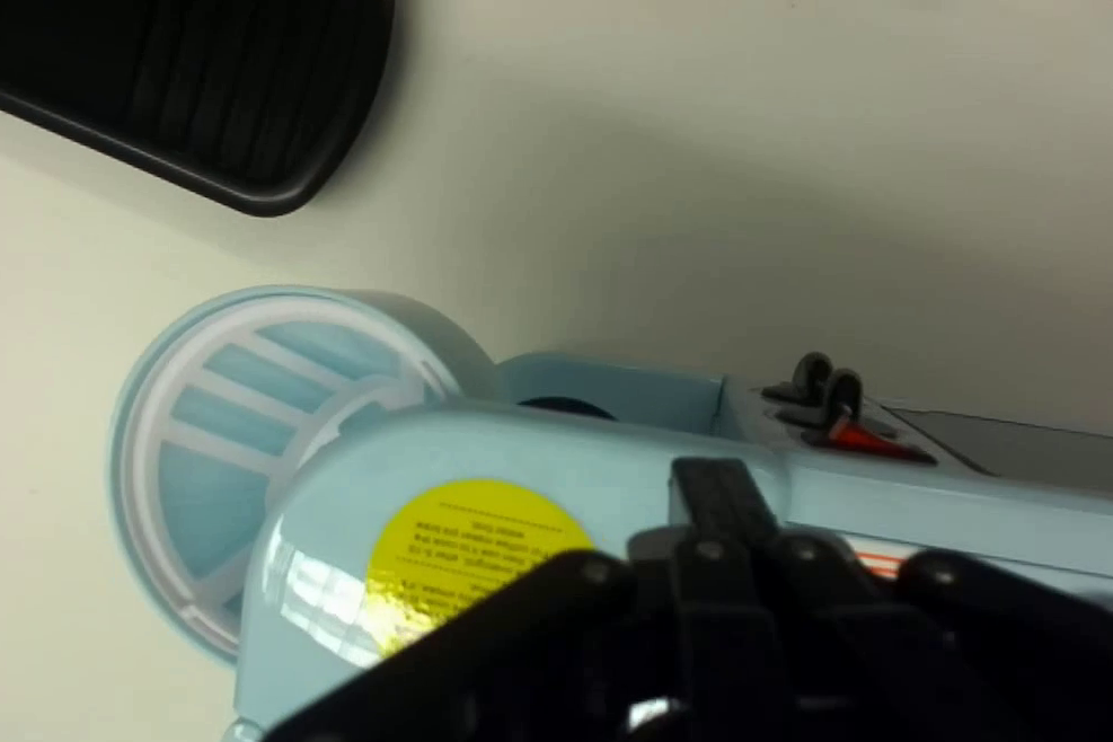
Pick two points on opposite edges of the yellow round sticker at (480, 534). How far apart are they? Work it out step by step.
True size ≈ 5.7 cm
Opposite edges: (363, 597), (546, 499)
Size in pixels = √((546 - 363)² + (597 - 499)²) = 208 px
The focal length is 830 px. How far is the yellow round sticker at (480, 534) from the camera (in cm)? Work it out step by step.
Depth = focal length · true size / size in pixels = 830 · 5.7 / 208 = 22.7 cm
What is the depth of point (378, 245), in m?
0.420
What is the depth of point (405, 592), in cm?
21.7
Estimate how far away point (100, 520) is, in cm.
46.9
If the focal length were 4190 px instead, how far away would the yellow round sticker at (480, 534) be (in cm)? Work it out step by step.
Depth = focal length · true size / size in pixels = 4190 · 5.7 / 208 = 114.8 cm
